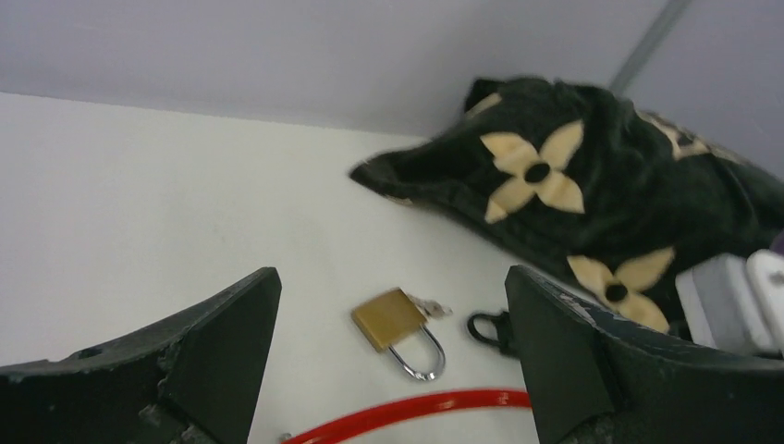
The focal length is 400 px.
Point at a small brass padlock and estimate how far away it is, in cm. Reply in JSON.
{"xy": [387, 318], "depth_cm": 39.9}
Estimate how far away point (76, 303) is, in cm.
32.3
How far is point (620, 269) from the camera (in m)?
0.532
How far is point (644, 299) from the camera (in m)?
0.522
